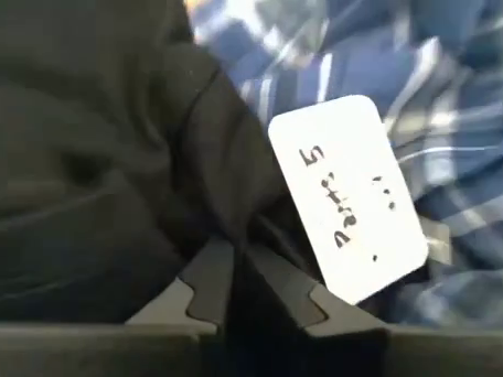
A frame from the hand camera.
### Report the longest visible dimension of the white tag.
0.058 m.

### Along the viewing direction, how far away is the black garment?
0.108 m.

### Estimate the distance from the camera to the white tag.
0.108 m.

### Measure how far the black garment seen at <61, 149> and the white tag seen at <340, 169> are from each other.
0.085 m.

